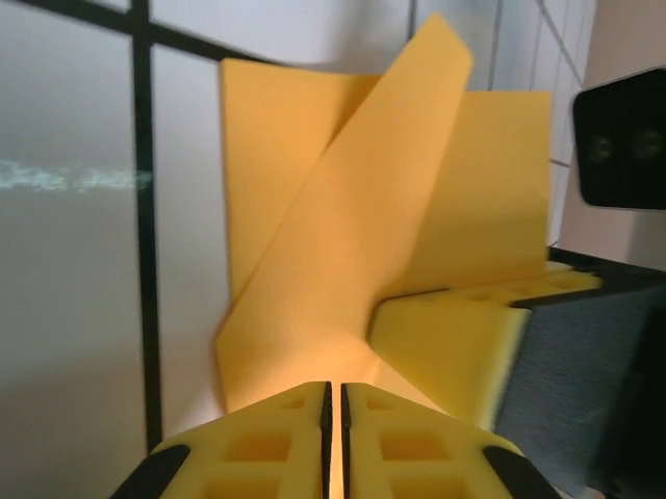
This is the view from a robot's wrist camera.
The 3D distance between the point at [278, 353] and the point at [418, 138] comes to 6.8 centimetres.
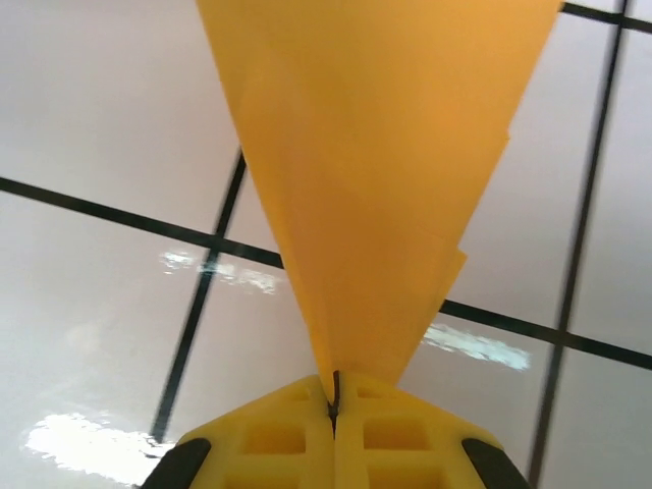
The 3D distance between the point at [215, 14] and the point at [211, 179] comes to 5.2 centimetres.
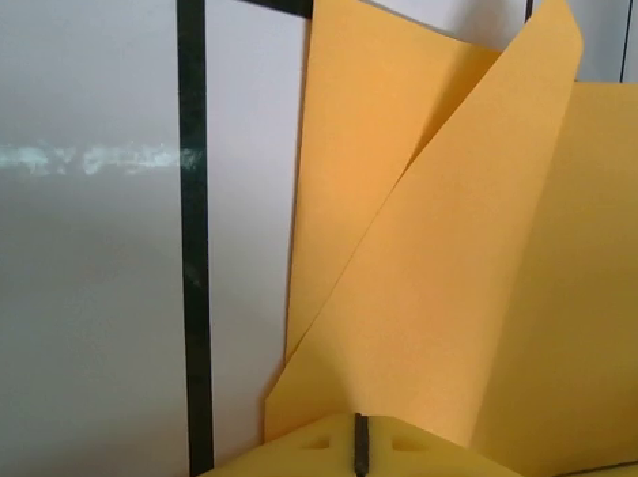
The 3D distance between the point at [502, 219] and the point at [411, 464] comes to 6.0 centimetres.
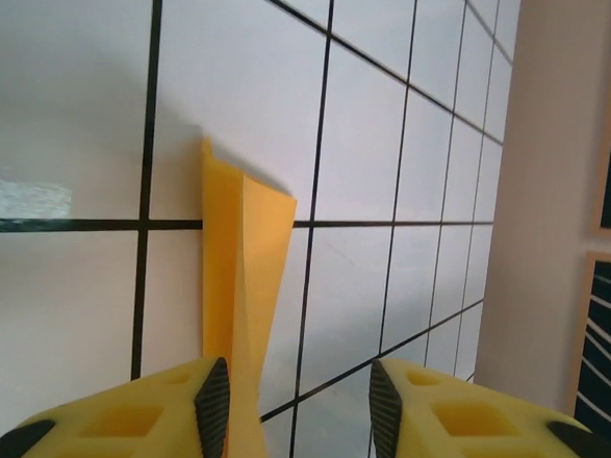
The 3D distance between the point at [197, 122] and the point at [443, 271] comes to 31.6 centimetres.
